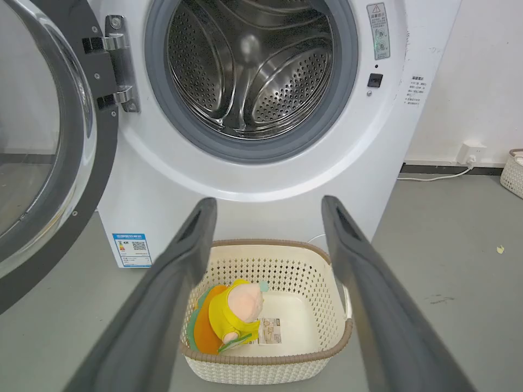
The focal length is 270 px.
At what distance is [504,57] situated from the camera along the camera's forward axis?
0.889m

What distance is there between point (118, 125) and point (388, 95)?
46.9 centimetres

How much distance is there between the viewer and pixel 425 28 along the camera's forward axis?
377mm

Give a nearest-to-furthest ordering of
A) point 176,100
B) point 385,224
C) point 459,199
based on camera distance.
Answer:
1. point 176,100
2. point 385,224
3. point 459,199

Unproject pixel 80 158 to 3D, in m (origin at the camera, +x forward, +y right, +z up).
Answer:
(0.307, -0.206, 0.042)

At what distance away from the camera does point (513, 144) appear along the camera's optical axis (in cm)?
109.6

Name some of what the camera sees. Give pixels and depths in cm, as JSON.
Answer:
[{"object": "white washing machine", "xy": [266, 180], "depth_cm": 54.2}]

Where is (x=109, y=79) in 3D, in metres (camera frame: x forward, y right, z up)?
(0.380, -0.218, 0.166)

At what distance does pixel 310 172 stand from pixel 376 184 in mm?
142

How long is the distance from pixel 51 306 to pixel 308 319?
57.1cm

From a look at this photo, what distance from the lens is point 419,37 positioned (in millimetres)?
383

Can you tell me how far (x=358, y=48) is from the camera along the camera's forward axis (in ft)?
1.355

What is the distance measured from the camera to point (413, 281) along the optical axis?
2.264 ft

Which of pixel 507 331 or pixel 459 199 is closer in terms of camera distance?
pixel 507 331

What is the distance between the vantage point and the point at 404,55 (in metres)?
0.407

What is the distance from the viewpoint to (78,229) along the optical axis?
396mm

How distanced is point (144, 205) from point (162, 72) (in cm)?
26.0
